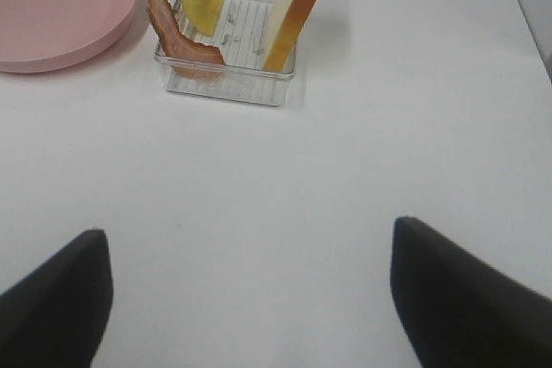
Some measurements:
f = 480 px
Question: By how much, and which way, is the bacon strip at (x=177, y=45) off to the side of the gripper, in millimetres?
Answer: 57 millimetres left

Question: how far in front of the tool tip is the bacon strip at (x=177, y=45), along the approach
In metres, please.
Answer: 0.361 metres

